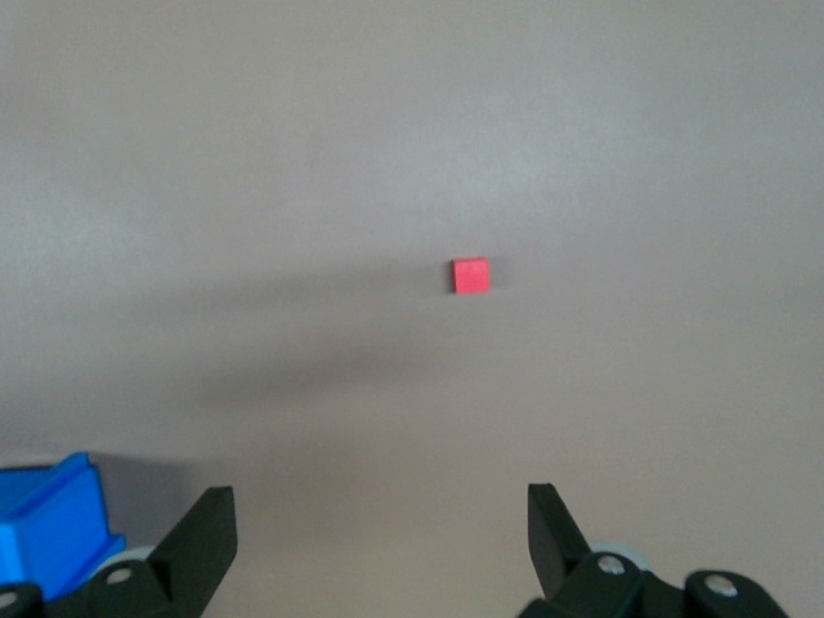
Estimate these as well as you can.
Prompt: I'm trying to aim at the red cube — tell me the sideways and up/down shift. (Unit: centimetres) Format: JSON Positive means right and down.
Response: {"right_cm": 8, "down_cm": -6}

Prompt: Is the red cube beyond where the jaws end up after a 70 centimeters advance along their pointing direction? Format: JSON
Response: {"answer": false}

